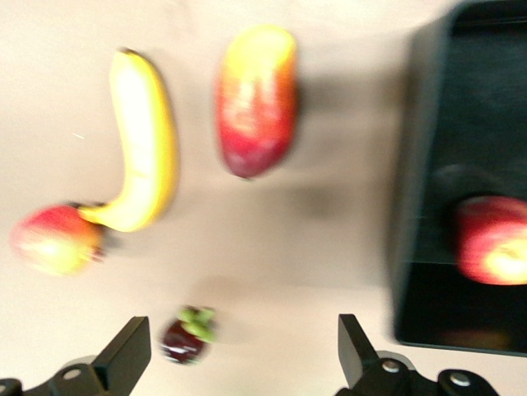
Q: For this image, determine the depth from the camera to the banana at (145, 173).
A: That's 0.302 m.
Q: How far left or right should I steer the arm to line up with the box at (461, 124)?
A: 0.174 m right, approximately.
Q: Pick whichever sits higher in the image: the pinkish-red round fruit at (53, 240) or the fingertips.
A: The pinkish-red round fruit at (53, 240) is higher in the image.
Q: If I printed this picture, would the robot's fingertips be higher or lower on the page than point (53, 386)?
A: The robot's fingertips are higher in the picture.
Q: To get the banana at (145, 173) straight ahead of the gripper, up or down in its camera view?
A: Should be up.
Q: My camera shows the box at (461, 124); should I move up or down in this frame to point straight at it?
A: I'd say up.
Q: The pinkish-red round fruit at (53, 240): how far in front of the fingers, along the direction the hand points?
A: That'd be 0.166 m.
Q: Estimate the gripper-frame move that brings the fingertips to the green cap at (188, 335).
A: Travel 0.085 m left, 0.121 m down and 0.216 m forward.
